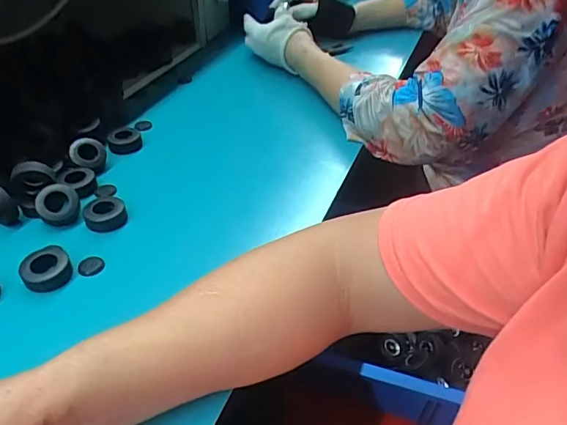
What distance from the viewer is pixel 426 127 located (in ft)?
1.63

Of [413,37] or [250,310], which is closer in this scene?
[250,310]

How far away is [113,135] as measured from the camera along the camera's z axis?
0.58 m

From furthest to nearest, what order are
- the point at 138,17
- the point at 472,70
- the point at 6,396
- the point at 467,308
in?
the point at 138,17 → the point at 472,70 → the point at 467,308 → the point at 6,396

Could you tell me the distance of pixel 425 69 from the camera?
51.9 cm

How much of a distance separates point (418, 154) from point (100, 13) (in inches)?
29.02

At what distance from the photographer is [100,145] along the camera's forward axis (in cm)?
55.3

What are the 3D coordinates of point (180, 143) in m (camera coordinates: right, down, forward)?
(-0.151, -0.101, 0.696)

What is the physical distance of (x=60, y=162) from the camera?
532 mm

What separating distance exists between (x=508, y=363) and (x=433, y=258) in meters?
0.07

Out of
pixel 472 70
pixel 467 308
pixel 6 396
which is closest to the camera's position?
pixel 6 396

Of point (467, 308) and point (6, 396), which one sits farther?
point (467, 308)

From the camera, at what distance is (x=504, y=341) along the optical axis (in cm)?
25.0

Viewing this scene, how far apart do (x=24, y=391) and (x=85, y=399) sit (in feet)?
0.10

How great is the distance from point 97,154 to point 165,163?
158mm

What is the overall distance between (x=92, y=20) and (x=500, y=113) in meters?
0.80

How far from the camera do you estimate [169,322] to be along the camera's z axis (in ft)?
0.94

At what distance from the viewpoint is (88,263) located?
0.41m

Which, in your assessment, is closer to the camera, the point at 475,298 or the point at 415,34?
the point at 475,298

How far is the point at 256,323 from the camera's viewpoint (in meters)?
0.29

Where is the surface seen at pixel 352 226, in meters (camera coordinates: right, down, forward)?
(0.048, 0.010, 0.333)

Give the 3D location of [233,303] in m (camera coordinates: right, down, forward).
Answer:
(-0.031, 0.057, 0.296)

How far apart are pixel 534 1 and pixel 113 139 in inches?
18.95
